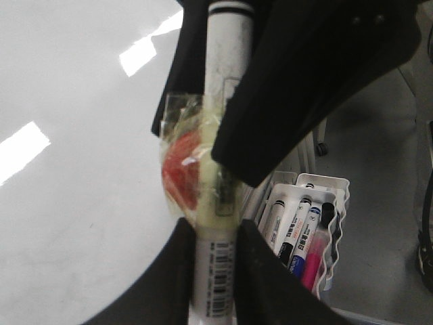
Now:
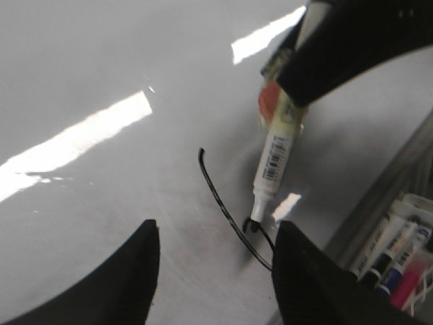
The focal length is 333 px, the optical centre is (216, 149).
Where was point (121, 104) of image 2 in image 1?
out of view
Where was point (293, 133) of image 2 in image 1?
moved
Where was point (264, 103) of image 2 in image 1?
moved
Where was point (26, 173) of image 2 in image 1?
out of view
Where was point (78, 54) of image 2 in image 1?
out of view
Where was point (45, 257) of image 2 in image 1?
out of view
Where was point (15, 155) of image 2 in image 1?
out of view
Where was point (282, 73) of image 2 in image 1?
moved
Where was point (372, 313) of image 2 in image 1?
on the gripper
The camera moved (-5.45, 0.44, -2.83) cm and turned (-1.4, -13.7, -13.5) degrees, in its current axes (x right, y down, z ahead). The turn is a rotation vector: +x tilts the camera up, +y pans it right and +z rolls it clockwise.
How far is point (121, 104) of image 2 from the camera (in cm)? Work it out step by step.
Match in image 1: out of view, so can't triangulate
Depth ≈ 21.5 cm
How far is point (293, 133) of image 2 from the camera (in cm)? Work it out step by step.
Match in image 1: it moved, so can't triangulate
Depth ≈ 18.3 cm
